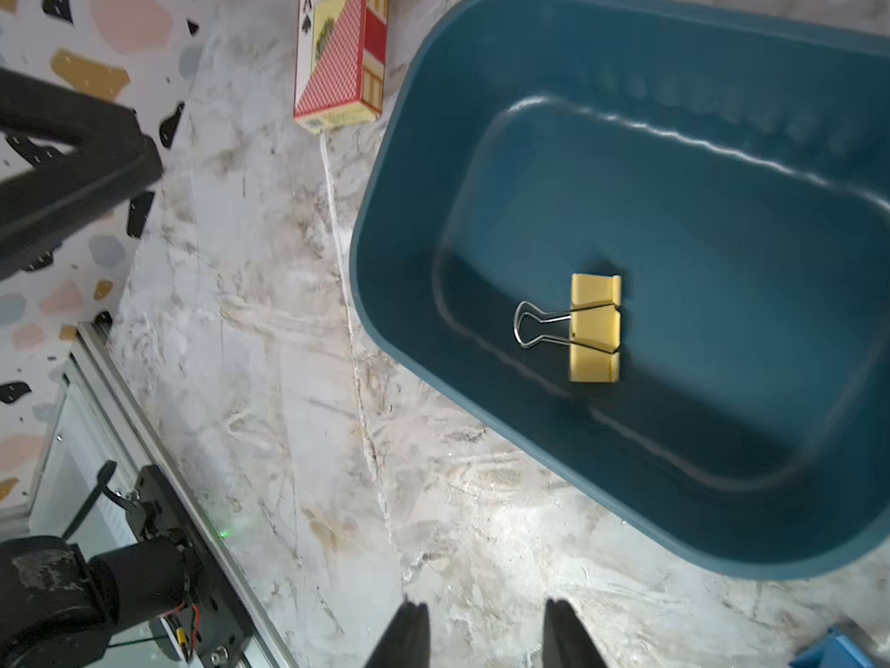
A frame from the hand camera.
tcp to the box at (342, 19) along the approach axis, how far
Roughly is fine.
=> 30 cm or so.
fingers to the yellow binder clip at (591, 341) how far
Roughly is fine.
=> The gap is 15 cm.
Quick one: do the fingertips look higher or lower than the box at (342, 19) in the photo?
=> The fingertips are lower in the photo.
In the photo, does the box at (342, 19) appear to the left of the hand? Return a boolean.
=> True
